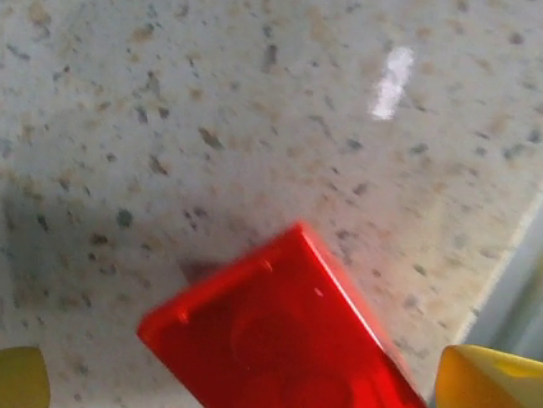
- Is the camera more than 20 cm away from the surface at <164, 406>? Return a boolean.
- False
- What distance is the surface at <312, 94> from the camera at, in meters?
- 0.092 m
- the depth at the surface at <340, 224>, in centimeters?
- 10.3 cm
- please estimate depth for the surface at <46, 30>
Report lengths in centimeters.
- 8.3 cm
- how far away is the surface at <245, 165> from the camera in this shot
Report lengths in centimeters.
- 9.6 cm
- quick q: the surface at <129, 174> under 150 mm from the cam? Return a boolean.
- True
